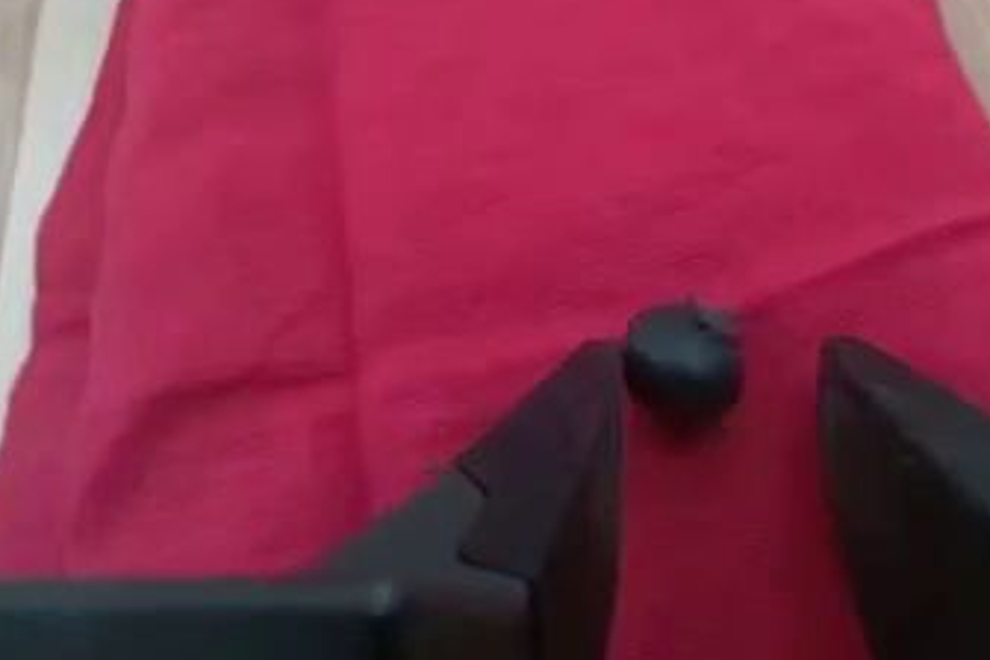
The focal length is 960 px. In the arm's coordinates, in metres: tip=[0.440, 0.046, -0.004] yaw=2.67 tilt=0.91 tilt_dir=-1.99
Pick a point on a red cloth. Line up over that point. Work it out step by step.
Red cloth: at (531, 83)
Where the gripper would land: (724, 371)
Gap right in the image ~ -0.024 m
Gap up in the image ~ 0.044 m
Image right, in the arm's axes = (cos(yaw), sin(yaw)) = (cos(2.67), sin(2.67)) = (-0.891, 0.454)
Image up, in the arm's axes = (-sin(yaw), cos(yaw)) = (-0.454, -0.891)
Move = gap right * image right + gap up * image up = -0.024 * (-0.891, 0.454) + 0.044 * (-0.454, -0.891) = (0.001, -0.050) m
New position = tip + move = (0.440, 0.046) + (0.001, -0.050) = (0.441, -0.004) m
Distance to move = sqrt(0.001**2 + (-0.050)**2) = 0.050 m
Lined up before moving (within 0.02 m)? 0.050 >= 0.02, so no
